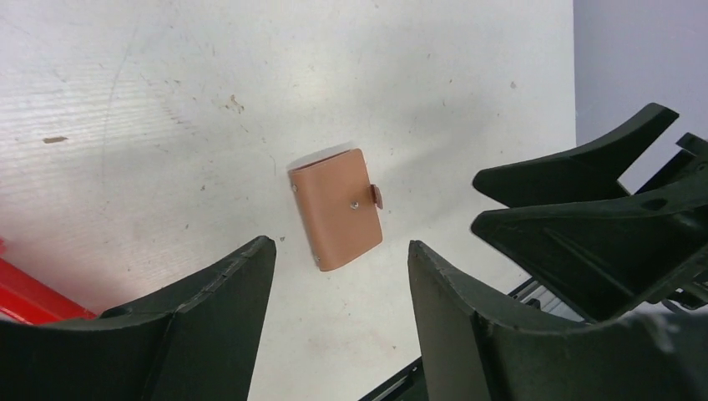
the card holder, width
Answer:
3.4 inches
Where along the depth axis is the card holder, counting from the camera?
Answer:
13.9 inches
